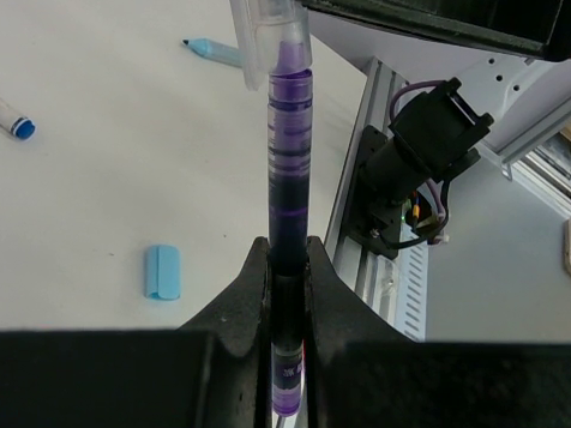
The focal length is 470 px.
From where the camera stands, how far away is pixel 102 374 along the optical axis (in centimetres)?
3.4

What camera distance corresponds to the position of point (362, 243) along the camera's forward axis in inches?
19.23

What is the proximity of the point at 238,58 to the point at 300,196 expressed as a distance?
0.465 metres

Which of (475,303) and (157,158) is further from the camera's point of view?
(475,303)

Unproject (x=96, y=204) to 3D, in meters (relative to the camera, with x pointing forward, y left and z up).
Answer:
(0.353, 0.141, 0.007)

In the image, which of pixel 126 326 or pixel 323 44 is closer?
pixel 126 326

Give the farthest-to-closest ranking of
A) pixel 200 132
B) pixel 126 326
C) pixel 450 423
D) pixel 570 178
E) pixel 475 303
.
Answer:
1. pixel 570 178
2. pixel 475 303
3. pixel 200 132
4. pixel 126 326
5. pixel 450 423

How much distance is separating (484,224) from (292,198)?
2.010 ft

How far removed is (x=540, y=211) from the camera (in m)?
0.783

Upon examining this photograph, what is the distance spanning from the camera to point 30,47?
1.301 ft

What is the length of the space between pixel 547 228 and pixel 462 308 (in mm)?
343

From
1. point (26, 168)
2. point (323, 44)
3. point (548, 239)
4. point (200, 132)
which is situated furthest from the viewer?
point (548, 239)

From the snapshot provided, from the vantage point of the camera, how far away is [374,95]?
2.261 feet

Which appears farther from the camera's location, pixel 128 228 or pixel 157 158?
pixel 157 158

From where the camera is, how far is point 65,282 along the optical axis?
0.312 meters

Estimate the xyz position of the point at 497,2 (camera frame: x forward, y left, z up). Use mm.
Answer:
(118, -55, 55)

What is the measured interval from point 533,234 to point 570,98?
229 mm

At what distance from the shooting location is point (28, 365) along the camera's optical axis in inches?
1.36

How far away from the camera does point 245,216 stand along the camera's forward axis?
42.6cm

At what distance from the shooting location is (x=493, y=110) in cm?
43.8

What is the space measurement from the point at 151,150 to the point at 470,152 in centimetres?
30.1

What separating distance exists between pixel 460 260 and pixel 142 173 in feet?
1.278

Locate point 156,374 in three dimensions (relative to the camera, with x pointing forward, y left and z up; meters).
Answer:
(0.040, 0.011, -0.013)
